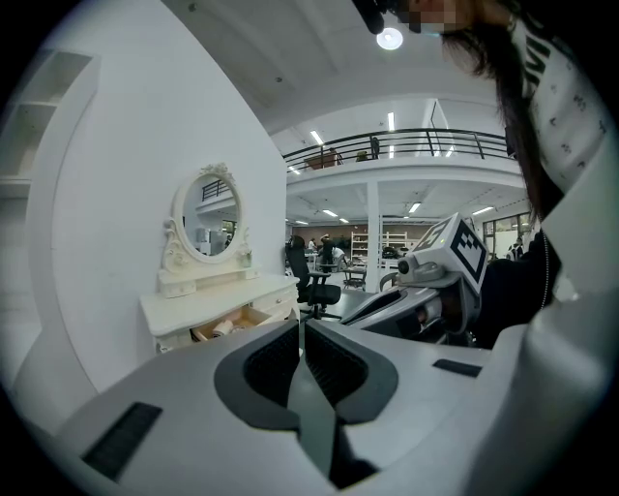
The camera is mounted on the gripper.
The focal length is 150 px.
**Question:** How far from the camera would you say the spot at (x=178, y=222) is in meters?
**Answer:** Somewhere near 0.67 m.

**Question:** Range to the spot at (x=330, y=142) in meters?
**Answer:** About 3.52 m.

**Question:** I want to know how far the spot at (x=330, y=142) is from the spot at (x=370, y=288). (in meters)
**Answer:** 3.90 m

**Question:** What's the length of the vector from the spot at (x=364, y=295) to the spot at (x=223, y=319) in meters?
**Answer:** About 2.84 m.

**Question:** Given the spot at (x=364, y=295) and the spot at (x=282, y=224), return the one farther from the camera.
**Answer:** It's the spot at (x=364, y=295).

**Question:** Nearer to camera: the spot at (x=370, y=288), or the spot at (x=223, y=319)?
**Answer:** The spot at (x=223, y=319) is the nearer one.

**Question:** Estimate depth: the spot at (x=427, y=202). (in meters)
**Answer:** Maybe 3.76 m.

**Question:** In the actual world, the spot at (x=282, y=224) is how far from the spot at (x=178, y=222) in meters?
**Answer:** I get 1.11 m.

